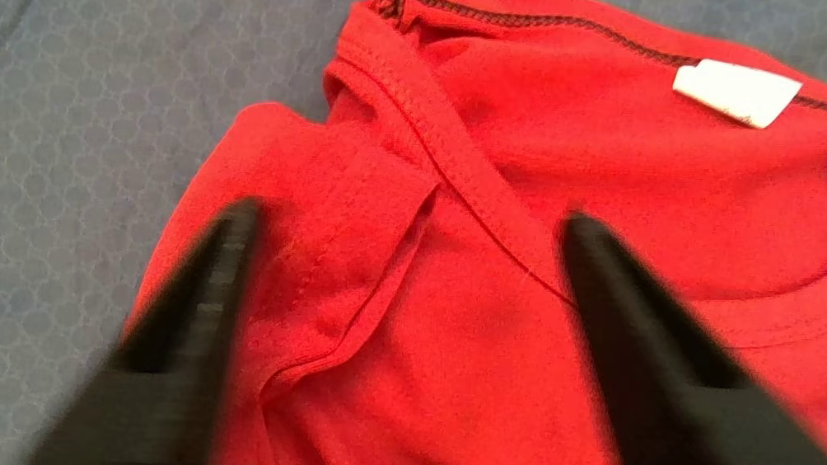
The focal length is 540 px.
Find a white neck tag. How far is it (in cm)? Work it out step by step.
Position in the image: (735, 91)
Edge pixels: (677, 71), (785, 107)
Size in pixels = sqrt((785 - 677)**2 + (107 - 71)**2) = 114 px
Actual size ~ 3.2 cm
Distance = focal length * actual size / size in pixels = 540 * 3.2 / 114 = 15.2 cm
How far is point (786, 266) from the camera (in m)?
0.160
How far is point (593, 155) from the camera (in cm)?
15.3
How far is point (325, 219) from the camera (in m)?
0.131
